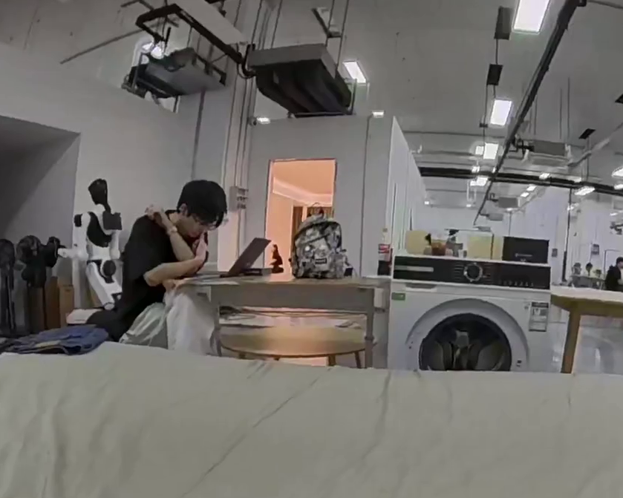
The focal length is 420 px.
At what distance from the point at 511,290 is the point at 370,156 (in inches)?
216.86

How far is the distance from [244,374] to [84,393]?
1.152ft

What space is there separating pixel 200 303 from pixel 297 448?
138.6cm

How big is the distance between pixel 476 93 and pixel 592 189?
3.139m

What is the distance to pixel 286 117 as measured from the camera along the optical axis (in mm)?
7143

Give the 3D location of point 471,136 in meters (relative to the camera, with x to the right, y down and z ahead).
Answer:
(3.193, -2.501, 8.396)

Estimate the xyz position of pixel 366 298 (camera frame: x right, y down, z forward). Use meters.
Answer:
(0.219, 0.198, 1.684)

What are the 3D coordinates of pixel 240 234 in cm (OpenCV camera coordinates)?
(-116.3, -26.7, 704.2)

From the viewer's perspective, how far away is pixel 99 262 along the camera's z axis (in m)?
3.843

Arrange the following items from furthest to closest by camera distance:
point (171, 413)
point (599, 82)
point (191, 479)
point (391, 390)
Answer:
1. point (599, 82)
2. point (391, 390)
3. point (171, 413)
4. point (191, 479)

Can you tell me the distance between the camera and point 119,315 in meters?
1.899

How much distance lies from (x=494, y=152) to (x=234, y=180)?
5201 millimetres

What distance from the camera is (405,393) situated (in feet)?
2.451

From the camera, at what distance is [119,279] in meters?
4.012

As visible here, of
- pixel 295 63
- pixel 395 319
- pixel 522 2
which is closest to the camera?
pixel 395 319

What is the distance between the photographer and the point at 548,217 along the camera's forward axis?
7.389 metres

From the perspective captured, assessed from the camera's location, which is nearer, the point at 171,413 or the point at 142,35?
the point at 171,413

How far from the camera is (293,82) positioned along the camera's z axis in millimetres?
5780

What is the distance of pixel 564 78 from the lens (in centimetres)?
752.1

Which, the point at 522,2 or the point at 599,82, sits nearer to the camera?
the point at 522,2

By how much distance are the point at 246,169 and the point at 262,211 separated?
0.747 m

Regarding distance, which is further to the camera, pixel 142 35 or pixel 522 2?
pixel 142 35

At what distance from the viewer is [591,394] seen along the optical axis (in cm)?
67.8
